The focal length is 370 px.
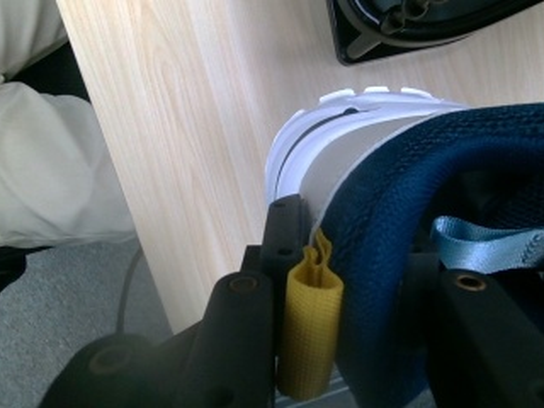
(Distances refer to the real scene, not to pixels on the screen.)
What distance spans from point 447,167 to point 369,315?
36 mm

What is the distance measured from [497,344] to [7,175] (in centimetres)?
48.1

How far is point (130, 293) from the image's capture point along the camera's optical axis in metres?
1.062

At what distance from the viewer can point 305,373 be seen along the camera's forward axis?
7.2cm

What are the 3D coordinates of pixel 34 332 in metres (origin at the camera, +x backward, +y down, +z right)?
(-1.078, 0.358, -0.658)

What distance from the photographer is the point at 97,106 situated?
1.155ft

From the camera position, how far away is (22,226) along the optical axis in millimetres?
425

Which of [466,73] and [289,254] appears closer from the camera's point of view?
[289,254]

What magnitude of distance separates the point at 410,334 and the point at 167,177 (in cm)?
32.2

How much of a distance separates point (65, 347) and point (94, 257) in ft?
0.933

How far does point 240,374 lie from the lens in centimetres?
5.2

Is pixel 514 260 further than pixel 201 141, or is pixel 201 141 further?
pixel 201 141

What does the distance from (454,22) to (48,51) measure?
497 millimetres

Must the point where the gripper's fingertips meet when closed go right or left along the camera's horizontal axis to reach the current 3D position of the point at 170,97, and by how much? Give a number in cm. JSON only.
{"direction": "left", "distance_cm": 11.1}

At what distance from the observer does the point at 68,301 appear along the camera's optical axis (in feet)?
3.486

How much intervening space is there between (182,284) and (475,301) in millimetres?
351

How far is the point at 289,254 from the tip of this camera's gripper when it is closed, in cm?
3.2

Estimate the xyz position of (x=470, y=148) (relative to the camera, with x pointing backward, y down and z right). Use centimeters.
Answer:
(-7.8, -1.2, 4.3)

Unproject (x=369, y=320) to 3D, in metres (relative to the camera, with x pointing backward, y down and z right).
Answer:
(-0.073, 0.024, 0.020)

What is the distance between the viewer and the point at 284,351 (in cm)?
7.4

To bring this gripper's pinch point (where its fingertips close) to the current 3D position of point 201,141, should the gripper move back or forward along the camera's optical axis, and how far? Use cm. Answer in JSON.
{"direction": "forward", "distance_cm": 25.1}

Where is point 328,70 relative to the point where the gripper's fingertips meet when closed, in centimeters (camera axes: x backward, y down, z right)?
(-24.3, -13.6, 3.8)

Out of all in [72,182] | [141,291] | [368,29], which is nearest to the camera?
[368,29]

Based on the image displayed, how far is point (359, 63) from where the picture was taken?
0.350 metres

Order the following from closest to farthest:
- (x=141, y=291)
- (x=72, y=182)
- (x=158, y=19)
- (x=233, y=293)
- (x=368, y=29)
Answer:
(x=233, y=293) → (x=368, y=29) → (x=158, y=19) → (x=72, y=182) → (x=141, y=291)

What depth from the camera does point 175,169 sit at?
365 millimetres

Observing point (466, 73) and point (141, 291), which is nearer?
point (466, 73)
